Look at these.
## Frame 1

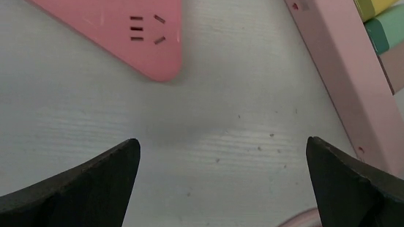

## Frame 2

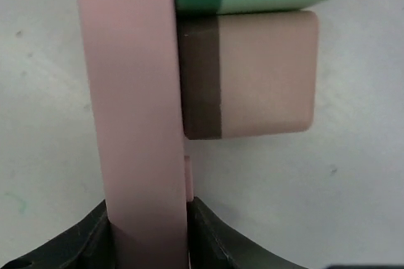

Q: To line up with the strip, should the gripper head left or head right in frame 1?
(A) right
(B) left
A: A
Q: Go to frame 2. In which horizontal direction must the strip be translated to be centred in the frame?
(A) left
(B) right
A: B
